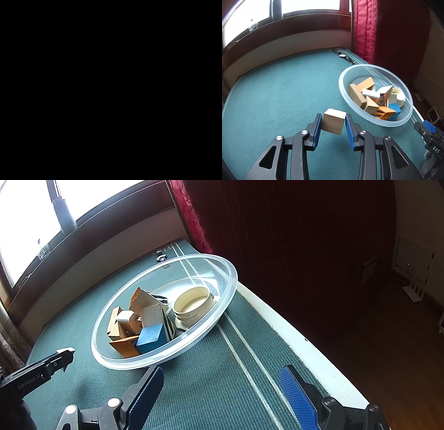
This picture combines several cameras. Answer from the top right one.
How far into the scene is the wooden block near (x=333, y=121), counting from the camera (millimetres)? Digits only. 113
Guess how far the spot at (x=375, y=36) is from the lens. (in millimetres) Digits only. 271
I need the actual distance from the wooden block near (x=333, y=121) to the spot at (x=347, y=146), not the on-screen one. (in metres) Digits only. 0.067
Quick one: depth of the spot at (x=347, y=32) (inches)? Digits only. 17.8
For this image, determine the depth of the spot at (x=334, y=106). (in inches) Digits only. 7.7
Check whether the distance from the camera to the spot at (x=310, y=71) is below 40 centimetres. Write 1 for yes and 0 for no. 1
